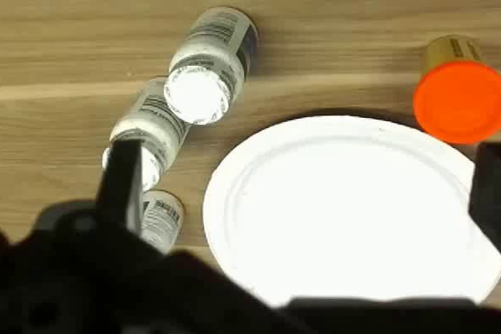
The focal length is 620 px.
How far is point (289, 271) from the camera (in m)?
0.512
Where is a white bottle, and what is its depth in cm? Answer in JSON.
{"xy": [210, 66], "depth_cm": 34.9}
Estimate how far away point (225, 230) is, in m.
0.490
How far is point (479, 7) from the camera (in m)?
0.373
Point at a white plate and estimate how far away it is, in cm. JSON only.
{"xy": [338, 222], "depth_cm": 47.7}
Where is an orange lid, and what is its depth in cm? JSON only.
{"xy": [461, 92], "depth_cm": 34.8}
